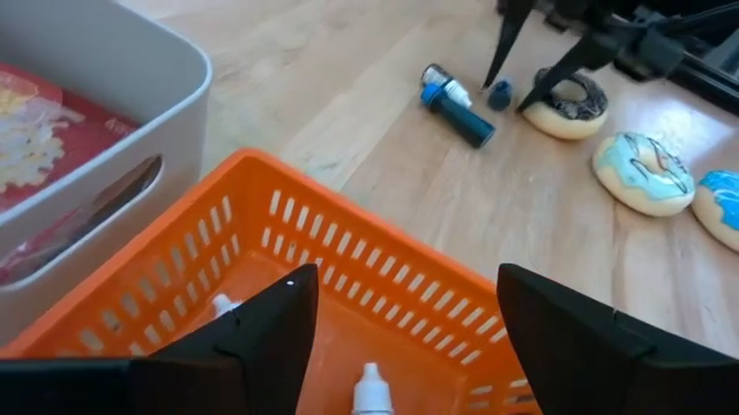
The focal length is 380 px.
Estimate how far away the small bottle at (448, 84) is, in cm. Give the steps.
Actual size: about 4.4 cm
Edges: (424, 71), (468, 95)
Size in the image = sqrt((468 - 424)^2 + (95 - 71)^2) = 50 px
Distance = focal length * actual size / size in the image = 380 * 4.4 / 50 = 33.4 cm
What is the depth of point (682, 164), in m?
0.318
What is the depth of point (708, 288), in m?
0.278
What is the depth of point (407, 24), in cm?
38.8
